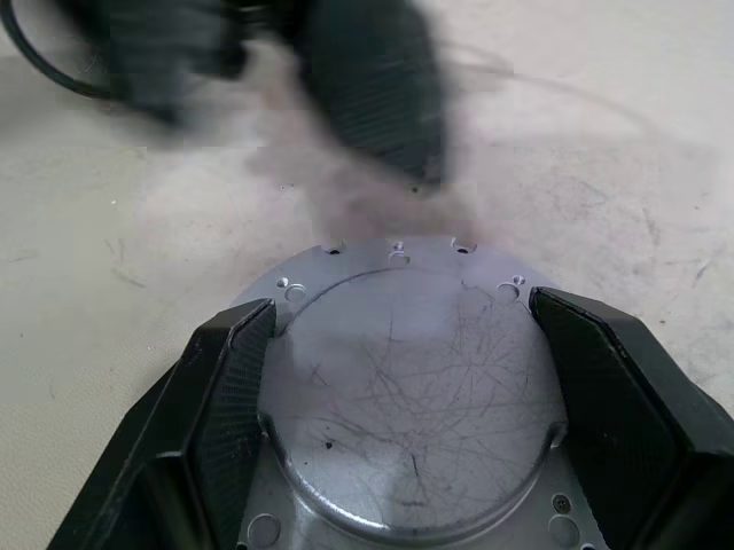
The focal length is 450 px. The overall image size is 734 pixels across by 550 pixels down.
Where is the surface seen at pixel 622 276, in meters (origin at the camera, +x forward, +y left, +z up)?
(0.142, -0.082, 0.000)

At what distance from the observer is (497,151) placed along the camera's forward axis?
180 mm

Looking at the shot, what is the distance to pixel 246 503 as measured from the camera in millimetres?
79

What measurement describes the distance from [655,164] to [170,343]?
0.184 m

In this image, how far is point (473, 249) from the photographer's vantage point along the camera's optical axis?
0.117m

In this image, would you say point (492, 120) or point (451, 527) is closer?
point (451, 527)

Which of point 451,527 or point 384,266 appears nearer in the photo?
point 451,527

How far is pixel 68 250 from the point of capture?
14.9cm

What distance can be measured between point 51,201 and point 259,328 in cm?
12.0

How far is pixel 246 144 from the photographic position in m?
0.181

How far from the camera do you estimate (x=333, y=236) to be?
0.154 metres

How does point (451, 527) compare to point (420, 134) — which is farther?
point (420, 134)

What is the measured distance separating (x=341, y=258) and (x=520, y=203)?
3.17 inches

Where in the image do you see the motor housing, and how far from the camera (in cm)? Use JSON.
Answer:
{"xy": [406, 441], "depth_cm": 8.4}

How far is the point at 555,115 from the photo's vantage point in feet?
0.634

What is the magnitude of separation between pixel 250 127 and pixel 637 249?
15.2 centimetres

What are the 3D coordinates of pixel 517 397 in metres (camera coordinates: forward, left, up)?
(0.089, -0.031, -0.024)

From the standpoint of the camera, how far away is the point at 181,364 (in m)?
0.072
